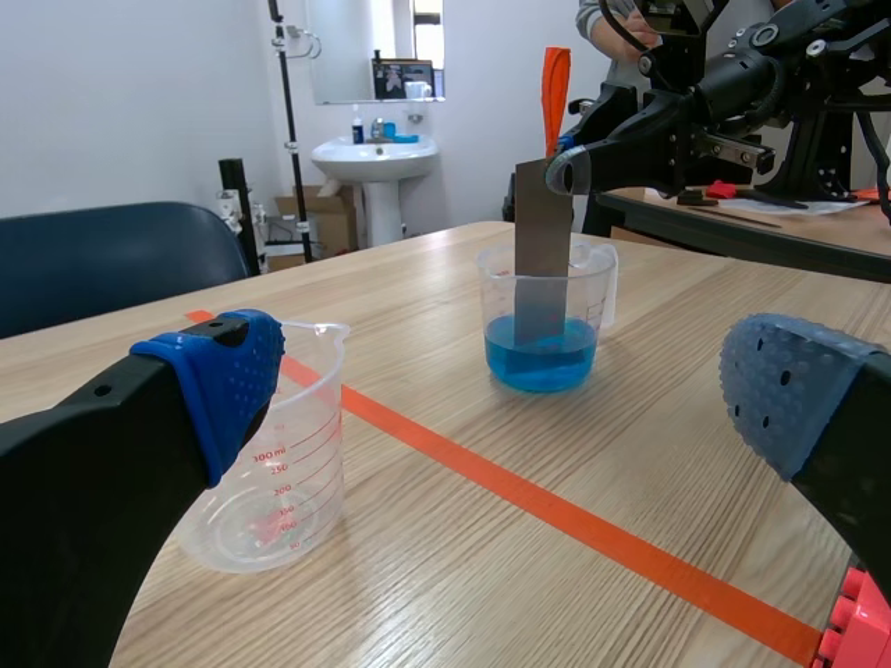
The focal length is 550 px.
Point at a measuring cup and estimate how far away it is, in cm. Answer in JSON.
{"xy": [276, 504], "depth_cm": 21.6}
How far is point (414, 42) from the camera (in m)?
3.184
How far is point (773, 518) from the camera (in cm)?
26.0
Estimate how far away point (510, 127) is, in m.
2.446
